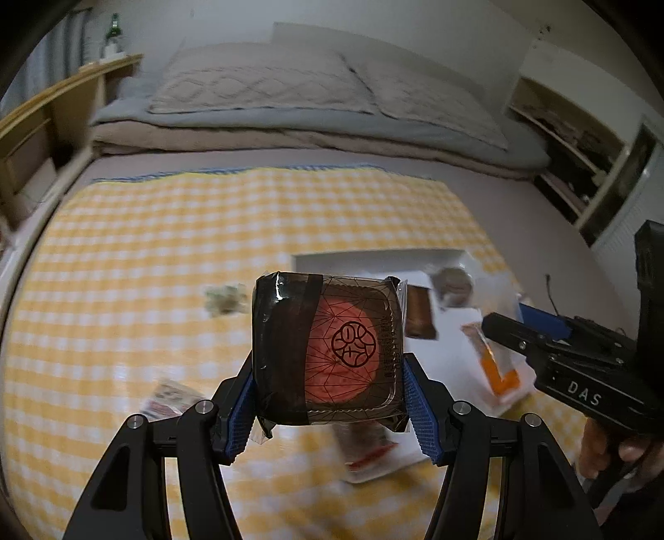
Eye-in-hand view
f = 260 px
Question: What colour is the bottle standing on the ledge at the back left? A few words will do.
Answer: Dark green

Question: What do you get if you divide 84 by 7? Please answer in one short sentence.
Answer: 84 divided by 7 is 12.

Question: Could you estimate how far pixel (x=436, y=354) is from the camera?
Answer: 303 mm

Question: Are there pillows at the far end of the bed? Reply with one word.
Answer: Yes

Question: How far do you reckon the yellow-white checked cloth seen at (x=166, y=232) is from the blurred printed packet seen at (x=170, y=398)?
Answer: 276 mm

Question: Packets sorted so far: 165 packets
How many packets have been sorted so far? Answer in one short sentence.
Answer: So far, 165 packets have been sorted.

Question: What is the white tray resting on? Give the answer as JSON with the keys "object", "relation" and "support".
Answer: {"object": "white tray", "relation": "on", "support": "checked cloth"}

